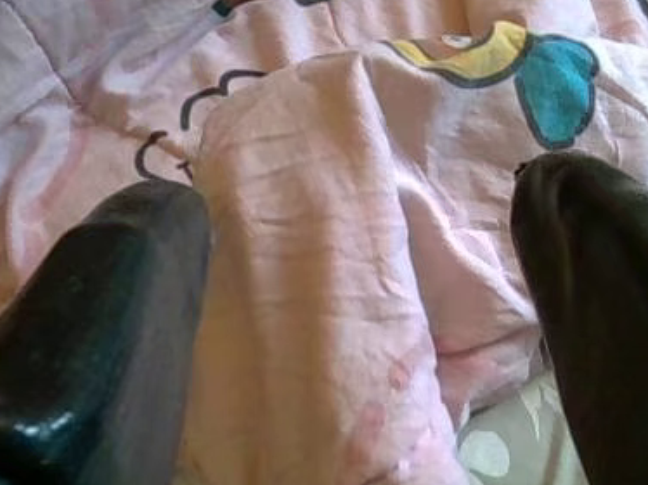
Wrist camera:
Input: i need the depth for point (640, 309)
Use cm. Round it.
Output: approximately 6 cm
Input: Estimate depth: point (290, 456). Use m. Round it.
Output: approximately 0.24 m
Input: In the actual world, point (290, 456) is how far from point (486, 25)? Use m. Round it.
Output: approximately 0.28 m
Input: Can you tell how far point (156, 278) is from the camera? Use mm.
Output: approximately 71 mm
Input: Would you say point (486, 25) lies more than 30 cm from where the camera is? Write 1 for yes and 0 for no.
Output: 1
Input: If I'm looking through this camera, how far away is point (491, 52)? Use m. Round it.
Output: approximately 0.29 m
